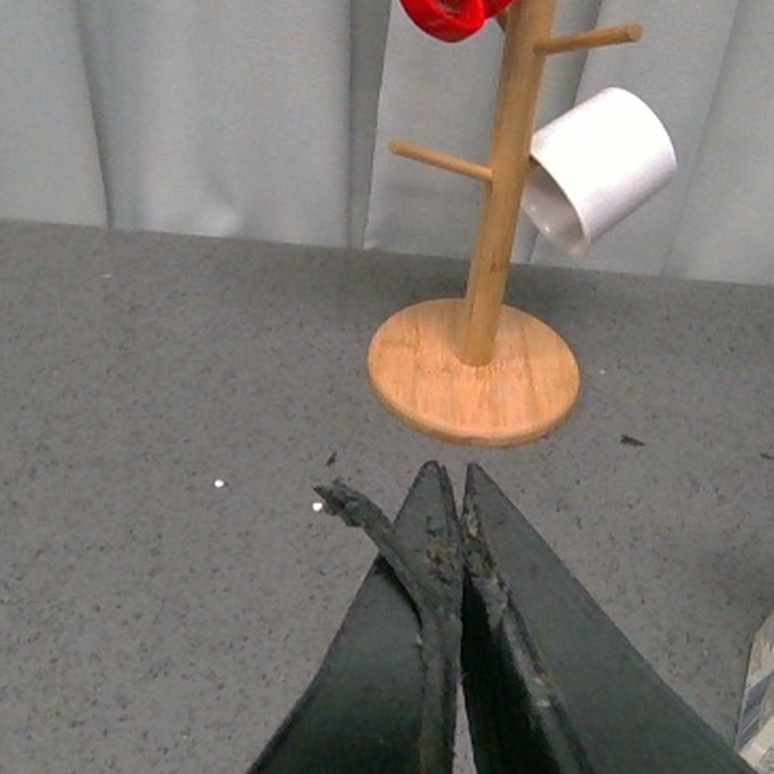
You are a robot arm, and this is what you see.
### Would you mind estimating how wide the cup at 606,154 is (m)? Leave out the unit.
0.061

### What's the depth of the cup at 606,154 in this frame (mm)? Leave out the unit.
440

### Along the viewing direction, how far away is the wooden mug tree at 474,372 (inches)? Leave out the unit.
20.4

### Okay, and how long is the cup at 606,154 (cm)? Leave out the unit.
8.9

